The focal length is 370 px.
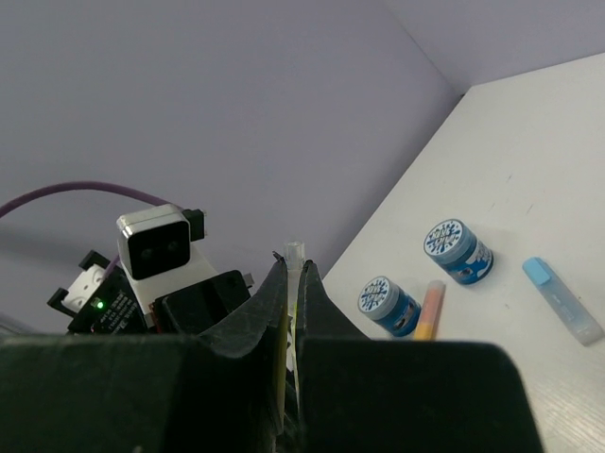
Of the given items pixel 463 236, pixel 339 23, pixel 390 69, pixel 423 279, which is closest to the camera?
pixel 463 236

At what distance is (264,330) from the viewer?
0.265 feet

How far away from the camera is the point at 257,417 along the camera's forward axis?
0.204 feet

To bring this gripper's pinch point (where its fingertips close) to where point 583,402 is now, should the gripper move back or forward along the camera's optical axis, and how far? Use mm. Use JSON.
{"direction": "forward", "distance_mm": 176}

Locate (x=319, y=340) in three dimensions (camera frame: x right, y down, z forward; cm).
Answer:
(0.1, 1.1, 3.4)

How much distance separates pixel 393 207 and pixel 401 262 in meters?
0.178

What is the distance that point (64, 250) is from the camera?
67.3cm

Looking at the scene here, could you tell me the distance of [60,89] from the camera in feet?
2.116

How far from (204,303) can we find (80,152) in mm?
584

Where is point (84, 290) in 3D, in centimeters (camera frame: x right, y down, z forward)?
(-29.7, 8.7, 48.3)

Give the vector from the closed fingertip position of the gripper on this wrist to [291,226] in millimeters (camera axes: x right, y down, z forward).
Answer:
(-37, -12, 685)

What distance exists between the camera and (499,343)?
41.9 centimetres

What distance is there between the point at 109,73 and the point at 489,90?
0.766 m

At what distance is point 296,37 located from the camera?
0.776 meters

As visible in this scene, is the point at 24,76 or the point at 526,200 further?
the point at 24,76

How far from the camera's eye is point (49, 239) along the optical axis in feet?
2.173

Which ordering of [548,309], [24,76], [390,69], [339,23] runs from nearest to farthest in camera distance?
1. [548,309]
2. [24,76]
3. [339,23]
4. [390,69]

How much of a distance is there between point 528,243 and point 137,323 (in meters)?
0.459

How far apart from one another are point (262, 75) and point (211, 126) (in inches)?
5.93

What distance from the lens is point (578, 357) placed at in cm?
35.1

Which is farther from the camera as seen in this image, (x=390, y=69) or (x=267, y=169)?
(x=390, y=69)

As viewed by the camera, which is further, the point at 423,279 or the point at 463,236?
the point at 423,279

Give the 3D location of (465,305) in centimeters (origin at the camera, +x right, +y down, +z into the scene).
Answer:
(20.5, 10.8, 49.0)

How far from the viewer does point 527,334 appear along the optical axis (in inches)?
15.83

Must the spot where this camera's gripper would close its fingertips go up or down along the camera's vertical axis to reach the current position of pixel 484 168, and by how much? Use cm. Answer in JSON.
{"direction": "up", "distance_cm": 11.5}

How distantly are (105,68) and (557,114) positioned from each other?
77.5cm

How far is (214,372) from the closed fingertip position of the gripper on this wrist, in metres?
0.108
